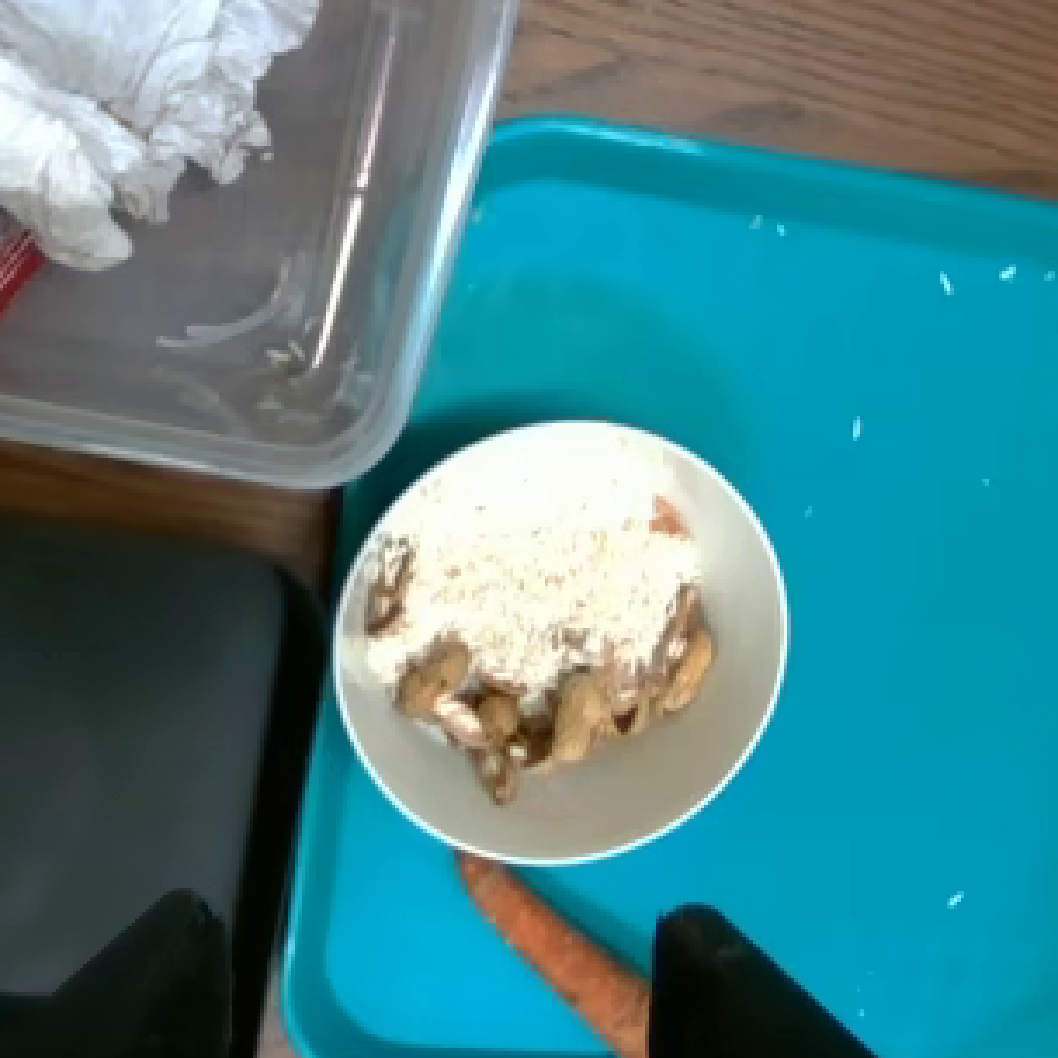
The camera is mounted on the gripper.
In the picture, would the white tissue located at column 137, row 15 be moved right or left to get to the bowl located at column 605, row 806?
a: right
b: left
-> a: right
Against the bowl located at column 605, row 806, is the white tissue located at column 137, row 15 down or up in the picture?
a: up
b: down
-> a: up
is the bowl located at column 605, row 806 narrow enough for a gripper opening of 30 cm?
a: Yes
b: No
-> a: Yes
